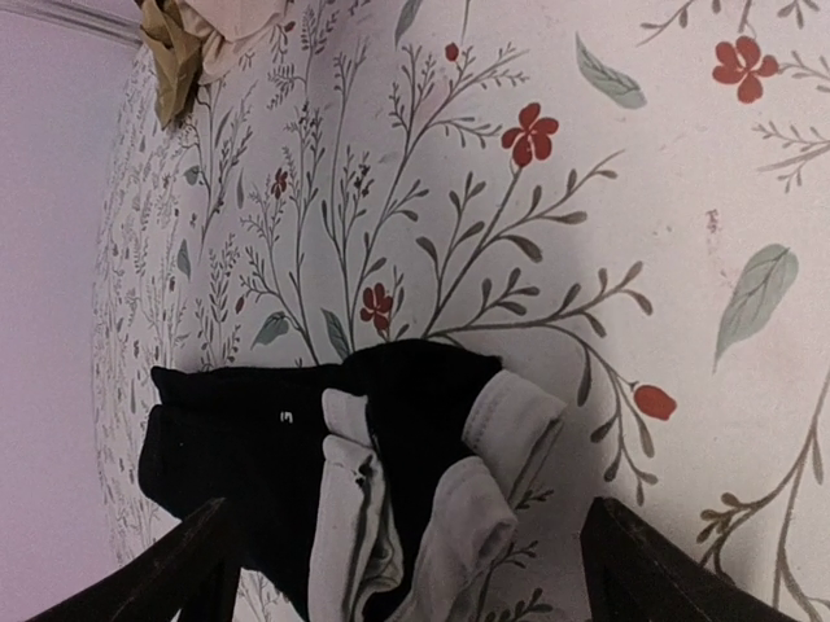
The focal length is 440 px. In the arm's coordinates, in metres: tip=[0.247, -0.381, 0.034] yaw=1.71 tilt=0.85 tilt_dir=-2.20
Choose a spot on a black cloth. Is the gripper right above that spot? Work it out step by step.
Black cloth: pixel (223, 439)
Going straight down, the gripper lands at: (436, 517)
Error right in the image ≈ -0.100 m
Error up in the image ≈ 0.005 m
Image right, in the arm's axes = (cos(yaw), sin(yaw)) = (cos(1.71), sin(1.71)) = (-0.139, 0.990)
Image up, in the arm's axes = (-sin(yaw), cos(yaw)) = (-0.990, -0.139)
Move = error right × image right + error up × image up = -0.100 × (-0.139, 0.990) + 0.005 × (-0.990, -0.139) = (0.009, -0.100) m
Goal = tip + move = (0.247, -0.381) + (0.009, -0.100) = (0.256, -0.481) m
Length of the move = √(0.009² + (-0.100)²) = 0.100 m
Lined up (within 0.02 m)? 0.100 ≥ 0.02, so no
